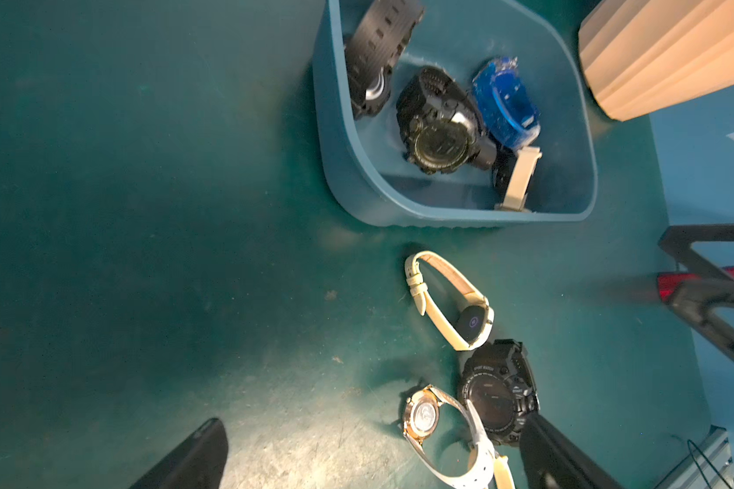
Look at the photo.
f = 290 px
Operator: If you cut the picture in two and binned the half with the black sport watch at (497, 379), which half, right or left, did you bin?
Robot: right
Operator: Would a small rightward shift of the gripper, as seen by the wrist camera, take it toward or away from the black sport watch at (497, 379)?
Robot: toward
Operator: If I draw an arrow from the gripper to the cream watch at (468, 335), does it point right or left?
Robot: right
